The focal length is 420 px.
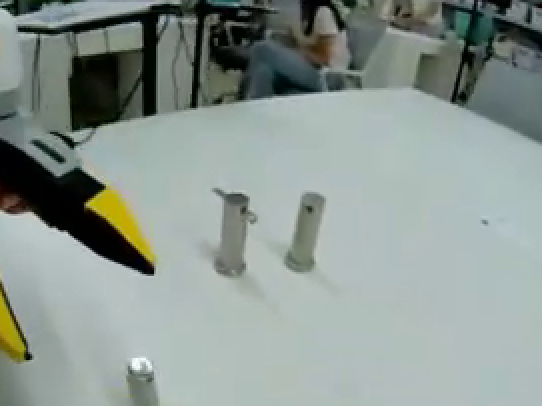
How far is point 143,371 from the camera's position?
0.17 meters

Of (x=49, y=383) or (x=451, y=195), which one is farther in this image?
(x=451, y=195)

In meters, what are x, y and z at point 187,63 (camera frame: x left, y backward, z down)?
(0.431, -2.106, -0.739)

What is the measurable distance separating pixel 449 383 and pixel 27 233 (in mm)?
379

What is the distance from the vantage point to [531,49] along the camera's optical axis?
4220mm

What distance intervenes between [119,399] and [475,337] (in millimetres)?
266

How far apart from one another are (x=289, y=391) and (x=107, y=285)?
0.529ft

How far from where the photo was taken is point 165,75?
2.04m

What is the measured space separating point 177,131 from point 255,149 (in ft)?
0.41

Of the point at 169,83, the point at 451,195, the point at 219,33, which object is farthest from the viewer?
the point at 219,33

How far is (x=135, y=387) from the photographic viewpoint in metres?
0.17

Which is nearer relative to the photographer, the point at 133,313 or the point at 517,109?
the point at 133,313

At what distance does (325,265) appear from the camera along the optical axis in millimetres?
361

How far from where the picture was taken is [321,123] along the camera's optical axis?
28.40 inches

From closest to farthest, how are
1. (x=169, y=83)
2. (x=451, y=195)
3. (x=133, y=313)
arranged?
1. (x=133, y=313)
2. (x=451, y=195)
3. (x=169, y=83)

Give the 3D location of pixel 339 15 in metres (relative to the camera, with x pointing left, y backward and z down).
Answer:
(-0.381, -2.183, -1.054)

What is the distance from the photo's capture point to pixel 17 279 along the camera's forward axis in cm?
29.4

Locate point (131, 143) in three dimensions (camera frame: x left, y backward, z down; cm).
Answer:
(19.0, -55.5, -8.5)

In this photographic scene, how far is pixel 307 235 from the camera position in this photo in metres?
0.34

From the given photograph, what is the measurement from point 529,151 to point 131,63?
7.047 feet

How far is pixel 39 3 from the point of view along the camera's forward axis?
242.4cm

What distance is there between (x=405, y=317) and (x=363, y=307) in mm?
35

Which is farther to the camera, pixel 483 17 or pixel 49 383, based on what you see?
pixel 483 17
